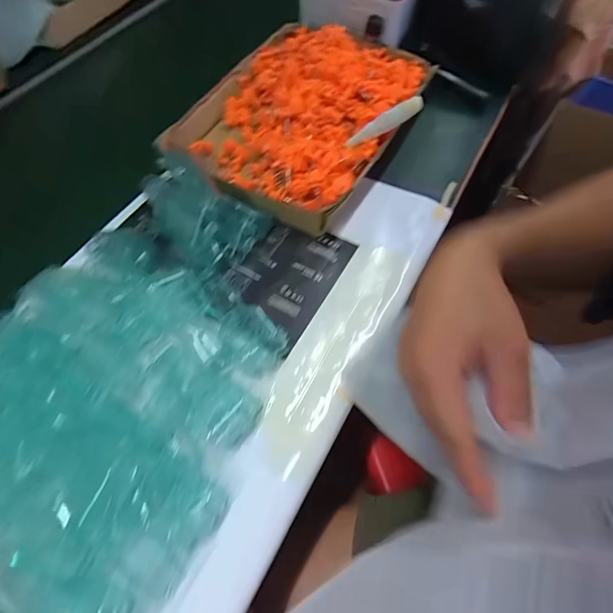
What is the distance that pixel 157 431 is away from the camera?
1.113 feet

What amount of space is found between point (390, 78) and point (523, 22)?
16.87 inches

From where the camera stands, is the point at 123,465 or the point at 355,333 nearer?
the point at 123,465

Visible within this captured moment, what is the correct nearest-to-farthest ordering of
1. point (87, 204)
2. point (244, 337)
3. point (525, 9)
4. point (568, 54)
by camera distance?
point (244, 337) → point (525, 9) → point (87, 204) → point (568, 54)

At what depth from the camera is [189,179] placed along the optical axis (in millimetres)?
447

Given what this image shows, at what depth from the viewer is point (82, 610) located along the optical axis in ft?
0.875

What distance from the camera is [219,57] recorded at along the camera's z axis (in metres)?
0.831

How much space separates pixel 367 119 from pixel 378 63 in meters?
0.113

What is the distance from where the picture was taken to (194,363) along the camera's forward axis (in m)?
0.380

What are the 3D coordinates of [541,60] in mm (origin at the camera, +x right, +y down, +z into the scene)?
(582, -609, 901)

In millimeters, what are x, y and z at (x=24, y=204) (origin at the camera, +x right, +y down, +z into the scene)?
(-669, -242, 865)

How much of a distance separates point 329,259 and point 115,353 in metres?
0.267

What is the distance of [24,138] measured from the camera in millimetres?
772

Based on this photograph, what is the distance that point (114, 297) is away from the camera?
0.402m

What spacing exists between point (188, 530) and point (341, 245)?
1.125 ft

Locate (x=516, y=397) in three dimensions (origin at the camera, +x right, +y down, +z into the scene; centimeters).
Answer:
(12.4, 5.4, 21.6)

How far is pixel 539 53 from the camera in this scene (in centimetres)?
86.9

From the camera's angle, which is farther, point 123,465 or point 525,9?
point 525,9

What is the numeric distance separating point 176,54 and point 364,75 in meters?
0.548

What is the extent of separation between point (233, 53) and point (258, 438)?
2.732 feet

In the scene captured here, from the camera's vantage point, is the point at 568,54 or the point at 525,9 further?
the point at 568,54

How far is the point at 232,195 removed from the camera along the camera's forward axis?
1.525 ft

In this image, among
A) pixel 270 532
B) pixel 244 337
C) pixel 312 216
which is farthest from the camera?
pixel 312 216
